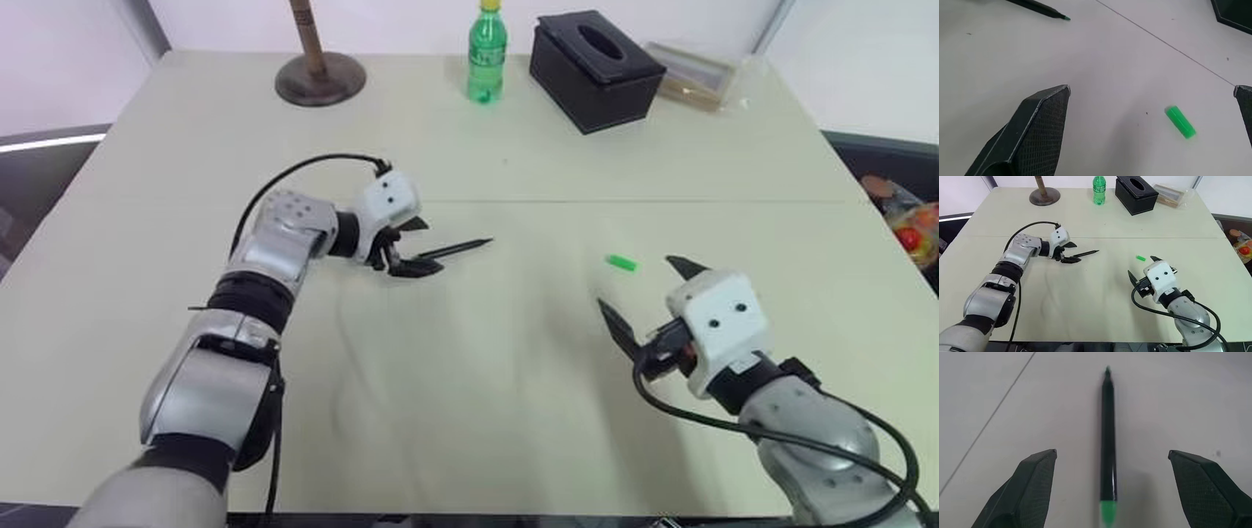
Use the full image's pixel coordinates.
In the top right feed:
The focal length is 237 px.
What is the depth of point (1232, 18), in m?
0.421
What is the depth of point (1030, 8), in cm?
25.6
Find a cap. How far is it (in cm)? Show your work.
Position in the image: (1179, 122)
Endpoints: (1168, 106), (1192, 136)
Apparent size = √((1192 − 1168)² + (136 − 106)²) = 38 px
Real size ≈ 3.4 cm
Depth = focal length × real size / apparent size = 237 × 3.4 / 38 = 21.2 cm
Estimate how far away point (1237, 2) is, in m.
0.396
